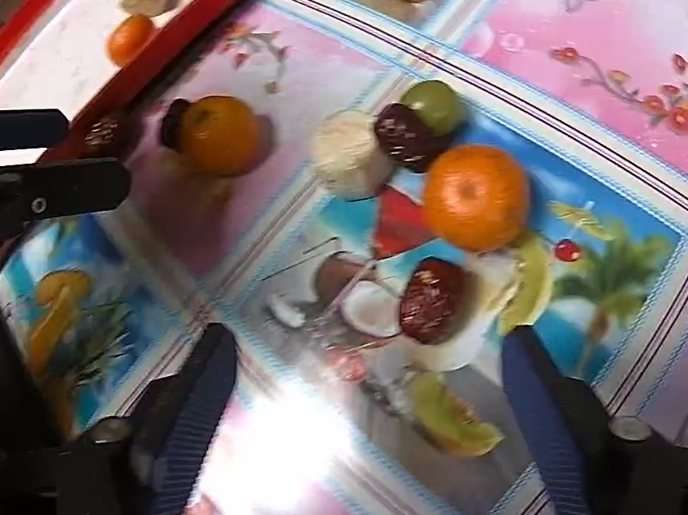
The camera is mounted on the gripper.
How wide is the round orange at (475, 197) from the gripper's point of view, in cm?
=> About 3.5 centimeters.
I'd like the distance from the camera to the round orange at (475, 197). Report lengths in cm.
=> About 15.3 centimeters.
